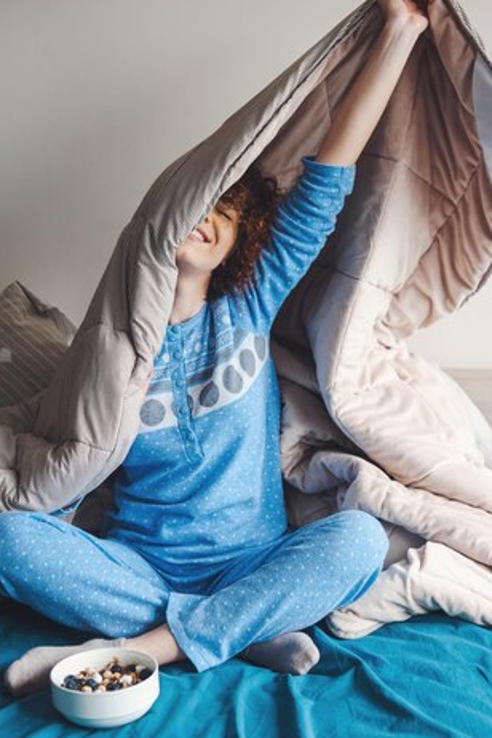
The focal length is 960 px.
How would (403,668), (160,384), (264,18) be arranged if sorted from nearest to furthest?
(403,668) < (160,384) < (264,18)

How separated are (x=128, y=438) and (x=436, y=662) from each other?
566 mm

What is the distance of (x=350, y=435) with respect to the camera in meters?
1.63

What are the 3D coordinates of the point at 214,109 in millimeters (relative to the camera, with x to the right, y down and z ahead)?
(-64, -531, 1998)

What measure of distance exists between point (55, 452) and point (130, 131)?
0.83 m

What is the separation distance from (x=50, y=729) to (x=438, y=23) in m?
1.17

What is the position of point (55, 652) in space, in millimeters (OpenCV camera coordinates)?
(-257, 382, 1278)

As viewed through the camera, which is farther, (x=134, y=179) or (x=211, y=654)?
(x=134, y=179)

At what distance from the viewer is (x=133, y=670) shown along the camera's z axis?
4.00 feet

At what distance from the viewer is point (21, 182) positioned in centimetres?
211

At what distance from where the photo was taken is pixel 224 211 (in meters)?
1.57

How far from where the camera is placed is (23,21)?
2063mm

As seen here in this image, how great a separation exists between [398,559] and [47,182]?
1121 millimetres

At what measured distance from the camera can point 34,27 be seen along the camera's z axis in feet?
6.76

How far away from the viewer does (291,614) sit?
53.5 inches

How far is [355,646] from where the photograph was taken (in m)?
1.39

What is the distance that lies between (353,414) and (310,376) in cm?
14

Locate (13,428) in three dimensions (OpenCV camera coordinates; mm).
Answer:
(-406, 104, 1668)

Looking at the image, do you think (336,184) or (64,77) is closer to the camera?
(336,184)

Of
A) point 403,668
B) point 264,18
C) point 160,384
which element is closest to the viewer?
point 403,668

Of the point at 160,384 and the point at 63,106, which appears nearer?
the point at 160,384

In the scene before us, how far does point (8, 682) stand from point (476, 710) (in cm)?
59

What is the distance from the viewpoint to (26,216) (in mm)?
2116
